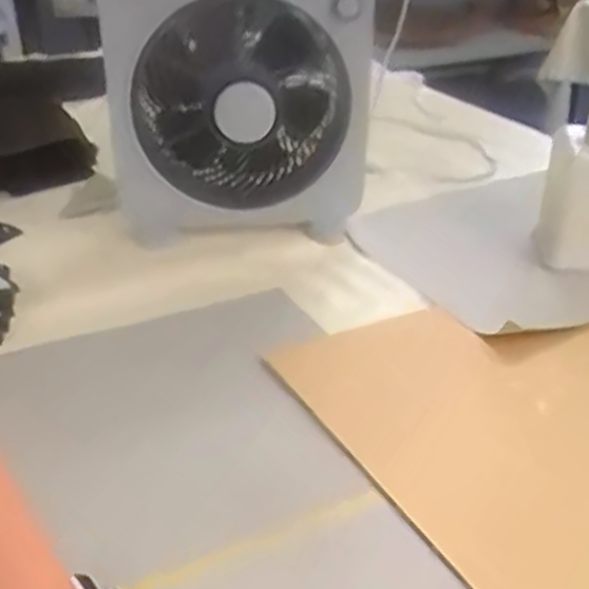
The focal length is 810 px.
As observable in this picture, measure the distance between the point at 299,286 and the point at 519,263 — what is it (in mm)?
332

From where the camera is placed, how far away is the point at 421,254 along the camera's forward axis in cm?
126.4

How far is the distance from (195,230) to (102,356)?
9.31 inches

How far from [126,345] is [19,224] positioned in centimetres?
27.5

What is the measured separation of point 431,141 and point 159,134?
634 mm

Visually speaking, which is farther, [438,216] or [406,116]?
[406,116]

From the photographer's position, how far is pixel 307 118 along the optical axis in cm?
103.9

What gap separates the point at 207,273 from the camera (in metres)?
1.06

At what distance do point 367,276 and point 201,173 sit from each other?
0.26 m

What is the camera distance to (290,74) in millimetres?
1022

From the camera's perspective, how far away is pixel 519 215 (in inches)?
43.58

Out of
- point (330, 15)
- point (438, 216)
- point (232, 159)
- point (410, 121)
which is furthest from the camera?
point (410, 121)

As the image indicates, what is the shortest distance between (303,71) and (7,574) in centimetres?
82.5

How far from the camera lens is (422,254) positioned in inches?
49.69

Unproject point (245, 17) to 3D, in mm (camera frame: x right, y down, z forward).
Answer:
(-58, -329, 961)

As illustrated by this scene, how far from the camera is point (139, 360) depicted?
91.2 cm

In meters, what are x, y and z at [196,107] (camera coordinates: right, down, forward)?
(-0.122, -0.235, 1.019)

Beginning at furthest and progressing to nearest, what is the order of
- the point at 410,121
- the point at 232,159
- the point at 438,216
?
the point at 410,121 > the point at 438,216 > the point at 232,159

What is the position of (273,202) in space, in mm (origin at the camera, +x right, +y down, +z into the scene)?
(-27, -124, 1086)

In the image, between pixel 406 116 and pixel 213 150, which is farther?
pixel 406 116

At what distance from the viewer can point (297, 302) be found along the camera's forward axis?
995 mm

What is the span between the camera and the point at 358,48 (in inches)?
38.89
